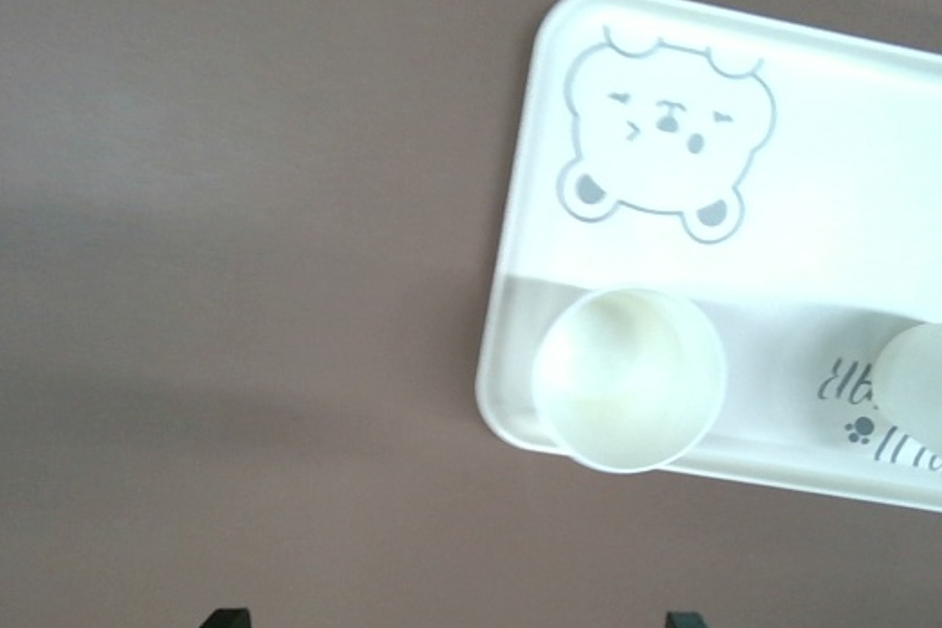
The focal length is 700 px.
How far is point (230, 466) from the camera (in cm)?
36.3
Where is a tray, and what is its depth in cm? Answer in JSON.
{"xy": [840, 192], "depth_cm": 34.7}
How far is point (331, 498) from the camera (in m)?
0.369
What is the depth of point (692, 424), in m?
0.290
